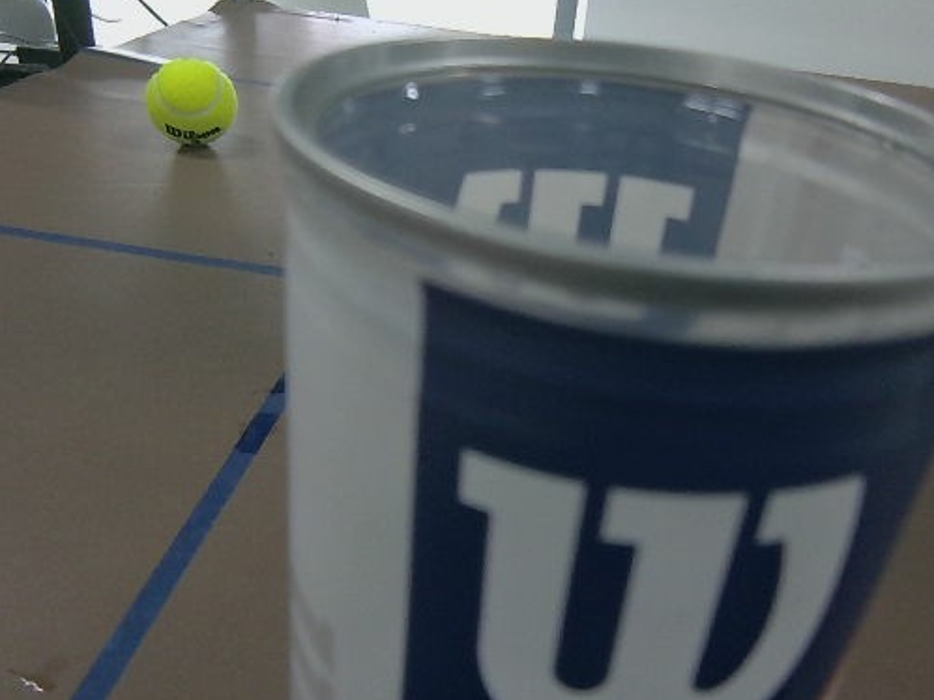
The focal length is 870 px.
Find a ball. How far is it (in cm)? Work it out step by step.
Pixel: (188, 92)
Edge pixels: (146, 102), (236, 102)
Apparent size = 236 − 146 = 90 px
Physical size ≈ 6.7 cm
Distance from the camera = focal length × physical size ÷ apparent size = 870 × 6.7 ÷ 90 = 64.8 cm
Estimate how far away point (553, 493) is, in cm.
13.8
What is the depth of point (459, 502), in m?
0.130
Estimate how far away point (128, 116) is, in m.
0.742
